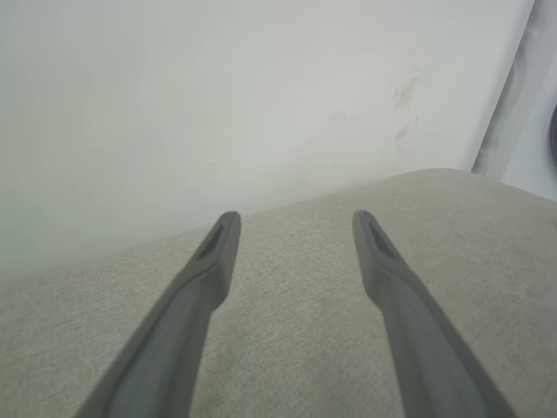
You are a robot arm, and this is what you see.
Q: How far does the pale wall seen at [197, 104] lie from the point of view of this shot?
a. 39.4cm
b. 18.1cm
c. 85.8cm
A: a
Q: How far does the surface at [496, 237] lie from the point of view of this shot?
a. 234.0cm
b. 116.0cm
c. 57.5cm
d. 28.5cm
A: d
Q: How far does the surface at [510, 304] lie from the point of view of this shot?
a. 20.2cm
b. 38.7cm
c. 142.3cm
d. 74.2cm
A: a
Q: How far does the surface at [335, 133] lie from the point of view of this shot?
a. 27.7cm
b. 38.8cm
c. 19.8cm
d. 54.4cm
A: d
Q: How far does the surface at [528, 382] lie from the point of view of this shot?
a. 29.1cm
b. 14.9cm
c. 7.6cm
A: b
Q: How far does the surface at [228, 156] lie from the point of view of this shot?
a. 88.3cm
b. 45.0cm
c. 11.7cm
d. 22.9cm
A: b
